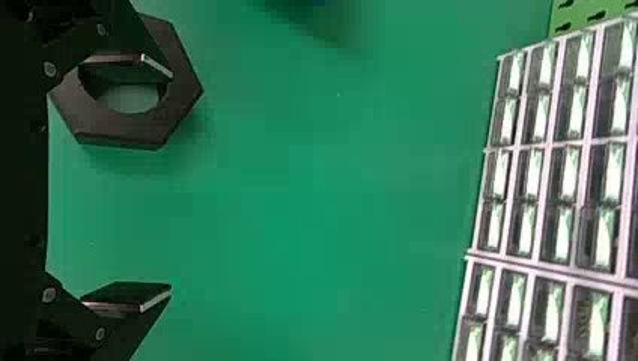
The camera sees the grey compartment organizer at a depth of 0.40 meters.
